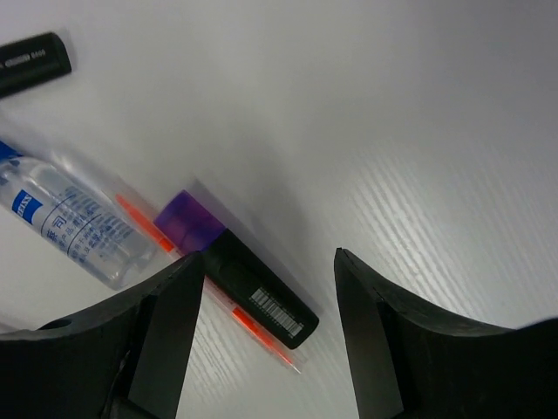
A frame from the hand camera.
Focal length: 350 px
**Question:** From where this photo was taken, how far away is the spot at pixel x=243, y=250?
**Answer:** Approximately 7.3 inches

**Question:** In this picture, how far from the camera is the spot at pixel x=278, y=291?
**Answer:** Approximately 7.3 inches

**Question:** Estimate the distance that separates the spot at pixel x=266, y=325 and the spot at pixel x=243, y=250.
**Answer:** Approximately 1.7 inches

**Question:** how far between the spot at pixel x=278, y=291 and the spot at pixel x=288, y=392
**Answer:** Approximately 2.5 inches

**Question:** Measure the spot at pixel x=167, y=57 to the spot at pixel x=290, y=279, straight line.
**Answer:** Approximately 5.7 inches

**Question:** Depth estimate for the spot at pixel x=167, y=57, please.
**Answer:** Approximately 7.7 inches

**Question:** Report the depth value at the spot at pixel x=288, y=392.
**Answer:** Approximately 7.8 inches

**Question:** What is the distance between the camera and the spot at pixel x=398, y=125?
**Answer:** Approximately 7.4 inches

